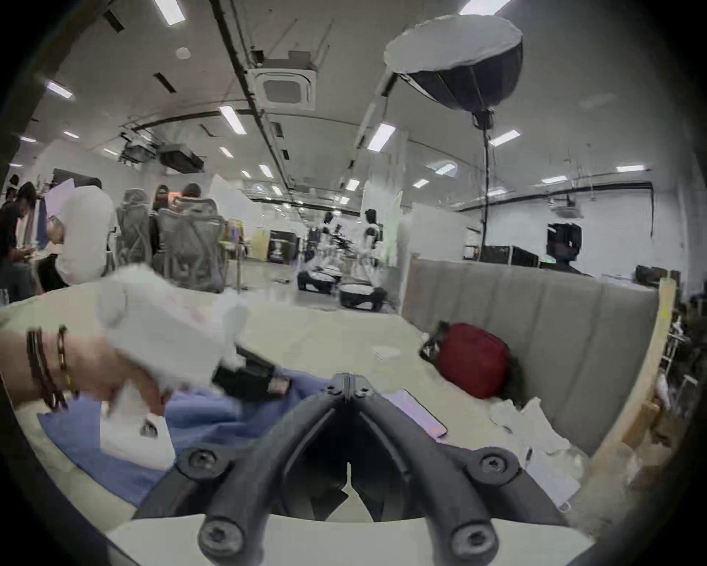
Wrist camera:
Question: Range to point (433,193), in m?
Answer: 6.56 meters.

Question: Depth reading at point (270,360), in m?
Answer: 0.50 meters.

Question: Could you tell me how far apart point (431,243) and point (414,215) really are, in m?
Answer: 0.49 meters.

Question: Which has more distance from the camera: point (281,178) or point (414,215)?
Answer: Point (281,178).

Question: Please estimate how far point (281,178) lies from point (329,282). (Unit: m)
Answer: 5.53 meters.

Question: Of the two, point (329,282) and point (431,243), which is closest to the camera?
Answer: Point (431,243).

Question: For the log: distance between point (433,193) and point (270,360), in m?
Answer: 7.54 meters.

